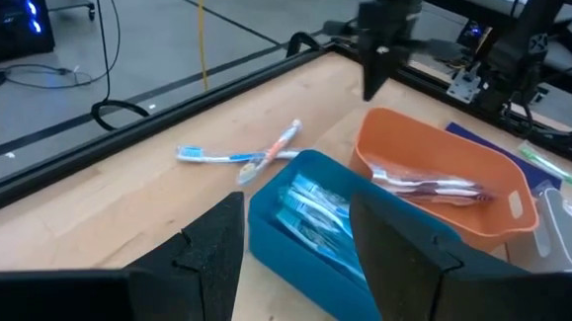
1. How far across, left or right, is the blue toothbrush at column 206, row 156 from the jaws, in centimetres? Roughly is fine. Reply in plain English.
Roughly 9 centimetres left for the blue toothbrush at column 206, row 156.
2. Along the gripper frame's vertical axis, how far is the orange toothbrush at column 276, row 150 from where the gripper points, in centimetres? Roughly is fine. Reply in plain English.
The up/down move of the end effector in its own frame that lines it up with the orange toothbrush at column 276, row 150 is 10 centimetres down.
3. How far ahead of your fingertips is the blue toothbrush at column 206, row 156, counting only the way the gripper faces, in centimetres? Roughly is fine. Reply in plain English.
29 centimetres forward.
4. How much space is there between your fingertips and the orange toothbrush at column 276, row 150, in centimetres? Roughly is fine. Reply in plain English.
About 33 centimetres straight-line.
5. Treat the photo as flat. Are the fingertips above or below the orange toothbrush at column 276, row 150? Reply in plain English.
In the photo, the fingertips are below the orange toothbrush at column 276, row 150.
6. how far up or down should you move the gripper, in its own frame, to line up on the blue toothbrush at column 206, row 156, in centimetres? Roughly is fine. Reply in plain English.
In the end effector's frame, the vertical correction needed to align with the blue toothbrush at column 206, row 156 is 10 centimetres down.
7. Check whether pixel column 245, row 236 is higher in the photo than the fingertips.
No.
